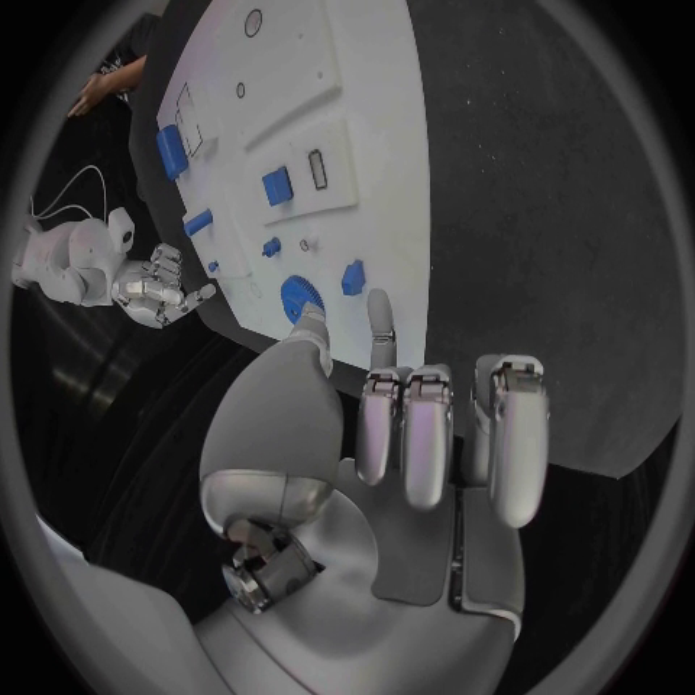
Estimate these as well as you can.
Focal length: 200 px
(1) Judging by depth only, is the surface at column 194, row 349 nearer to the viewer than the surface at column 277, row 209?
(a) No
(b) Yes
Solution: a
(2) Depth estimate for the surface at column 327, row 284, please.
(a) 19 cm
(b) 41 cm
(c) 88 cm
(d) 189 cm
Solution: a
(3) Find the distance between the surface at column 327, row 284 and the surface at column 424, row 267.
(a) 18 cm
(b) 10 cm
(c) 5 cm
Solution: b
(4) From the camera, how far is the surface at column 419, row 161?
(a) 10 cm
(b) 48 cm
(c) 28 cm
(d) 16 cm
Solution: a
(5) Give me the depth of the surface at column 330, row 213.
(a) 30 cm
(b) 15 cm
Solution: b
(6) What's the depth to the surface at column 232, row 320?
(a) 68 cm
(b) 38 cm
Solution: b
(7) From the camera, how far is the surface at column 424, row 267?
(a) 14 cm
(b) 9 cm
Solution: a
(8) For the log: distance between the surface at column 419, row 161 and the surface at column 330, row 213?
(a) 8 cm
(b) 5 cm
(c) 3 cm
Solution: a
